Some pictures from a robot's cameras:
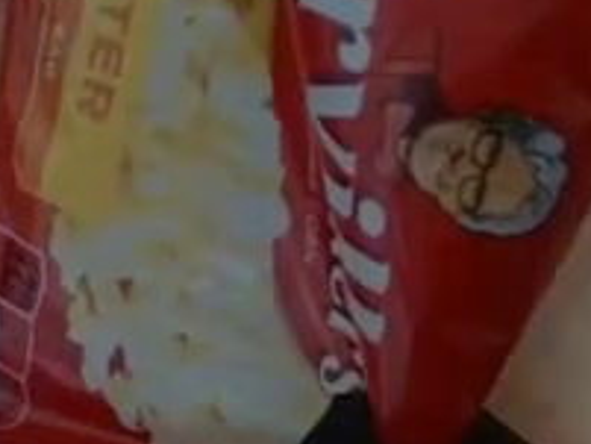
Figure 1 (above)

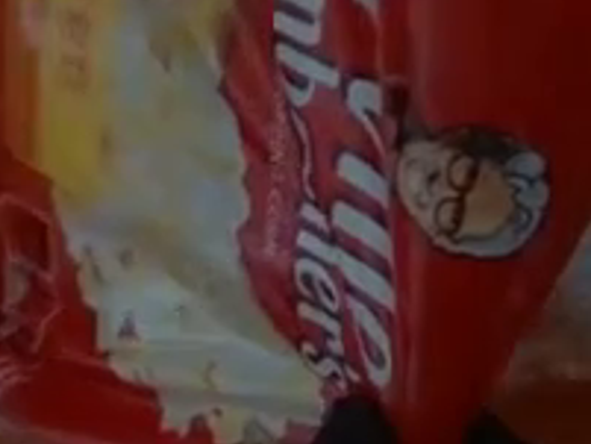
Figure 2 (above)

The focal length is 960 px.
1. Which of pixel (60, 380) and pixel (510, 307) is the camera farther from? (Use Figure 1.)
pixel (60, 380)
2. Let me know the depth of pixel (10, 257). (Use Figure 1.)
0.134 meters
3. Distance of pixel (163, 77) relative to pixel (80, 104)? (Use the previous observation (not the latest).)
0.012 meters
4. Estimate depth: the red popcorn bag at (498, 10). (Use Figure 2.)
0.104 meters
